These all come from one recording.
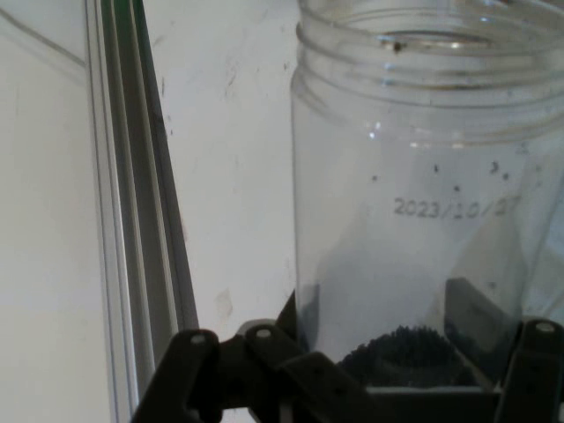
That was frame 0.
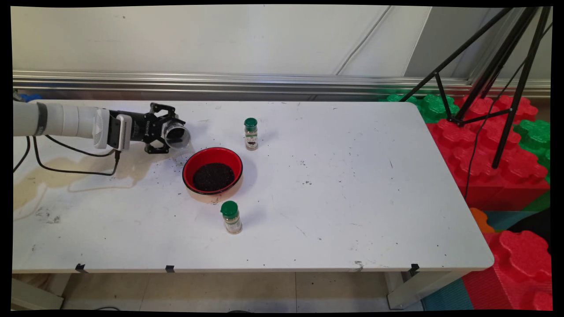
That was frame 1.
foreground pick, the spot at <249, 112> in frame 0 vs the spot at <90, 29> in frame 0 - the spot at <249, 112> in frame 0
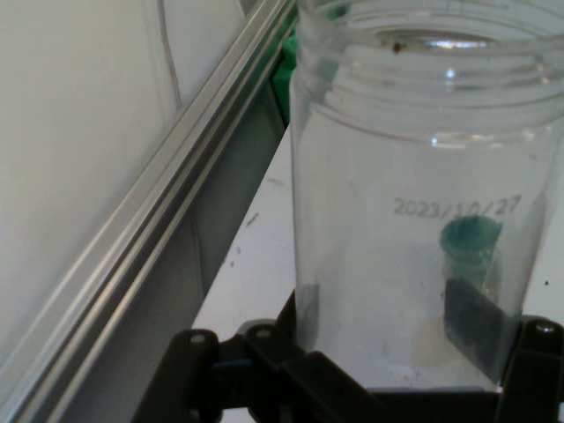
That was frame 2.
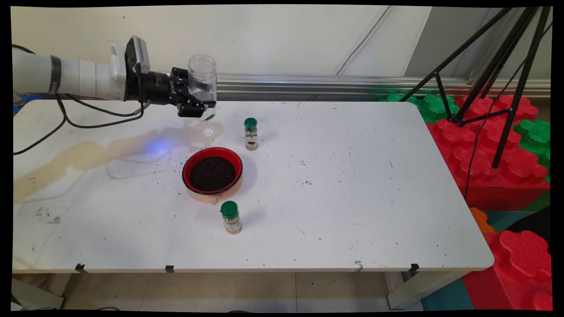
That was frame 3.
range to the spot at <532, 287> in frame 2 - 0.382 m
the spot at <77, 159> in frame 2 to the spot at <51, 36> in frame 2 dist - 0.133 m
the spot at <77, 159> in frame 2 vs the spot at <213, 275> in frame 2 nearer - the spot at <77, 159> in frame 2
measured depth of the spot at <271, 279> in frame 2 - 0.460 m
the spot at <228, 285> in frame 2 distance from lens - 0.470 m
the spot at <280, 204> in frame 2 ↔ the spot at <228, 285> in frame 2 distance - 0.103 m
